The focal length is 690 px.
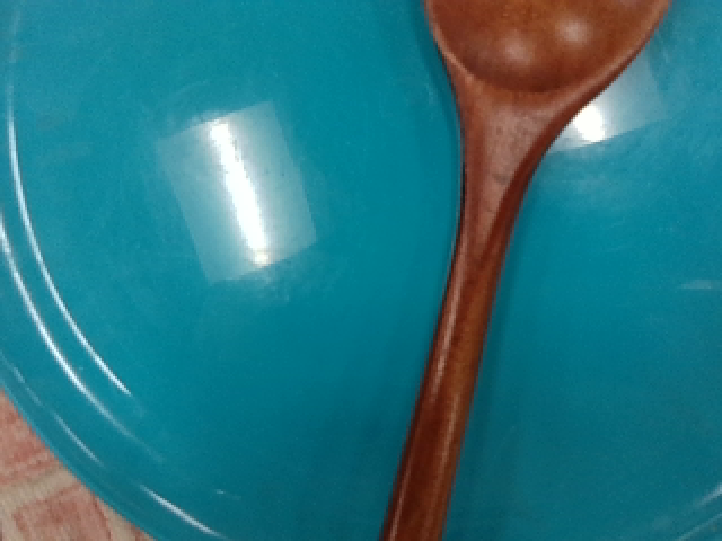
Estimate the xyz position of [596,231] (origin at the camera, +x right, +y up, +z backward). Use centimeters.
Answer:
(3.7, 0.6, -11.5)

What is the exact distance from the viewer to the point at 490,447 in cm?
11.7

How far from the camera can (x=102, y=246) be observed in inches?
4.98

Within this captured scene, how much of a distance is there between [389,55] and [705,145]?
0.054 metres

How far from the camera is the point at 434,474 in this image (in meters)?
0.110

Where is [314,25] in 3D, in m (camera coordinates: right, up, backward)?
(-0.010, 0.043, -0.122)

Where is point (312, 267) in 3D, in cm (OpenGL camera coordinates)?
(-1.1, 0.0, -12.2)

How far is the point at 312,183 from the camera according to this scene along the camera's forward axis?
0.122 m

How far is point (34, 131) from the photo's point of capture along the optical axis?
5.03 inches

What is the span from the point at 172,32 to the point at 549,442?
0.320ft

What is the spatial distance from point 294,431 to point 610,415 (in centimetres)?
5.4

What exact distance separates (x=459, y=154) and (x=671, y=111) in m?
0.035

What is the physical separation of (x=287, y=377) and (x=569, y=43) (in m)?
0.072

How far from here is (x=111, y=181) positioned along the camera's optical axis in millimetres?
126

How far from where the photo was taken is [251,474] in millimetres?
122

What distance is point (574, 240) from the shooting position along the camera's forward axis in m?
0.116

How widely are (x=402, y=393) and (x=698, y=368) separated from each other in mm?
49

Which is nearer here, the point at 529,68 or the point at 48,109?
the point at 529,68

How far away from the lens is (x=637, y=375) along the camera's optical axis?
11.4 centimetres
